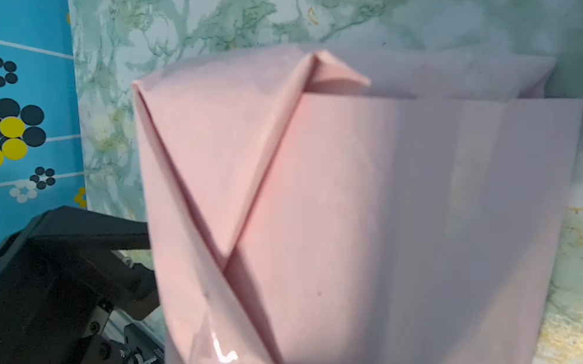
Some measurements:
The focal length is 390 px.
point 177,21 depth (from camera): 14 inches.
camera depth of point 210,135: 4 inches.
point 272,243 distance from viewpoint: 4 inches.
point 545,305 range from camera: 6 inches.
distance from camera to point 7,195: 24 inches.
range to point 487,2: 6 inches.
